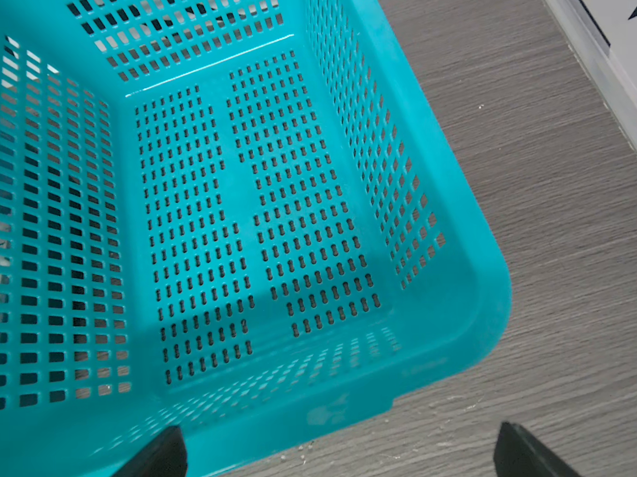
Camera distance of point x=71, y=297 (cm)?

approximately 22.7 cm

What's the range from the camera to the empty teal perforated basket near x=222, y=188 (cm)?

approximately 29.2 cm

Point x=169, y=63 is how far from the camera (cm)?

approximately 33.4 cm

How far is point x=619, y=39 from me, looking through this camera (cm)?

approximately 30.1 cm

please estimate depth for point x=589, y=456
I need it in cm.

approximately 17.4 cm

